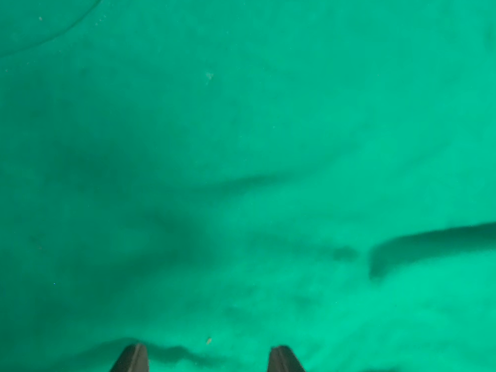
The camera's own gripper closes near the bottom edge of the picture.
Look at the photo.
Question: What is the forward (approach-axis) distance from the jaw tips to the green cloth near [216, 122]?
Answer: ~6.4 cm

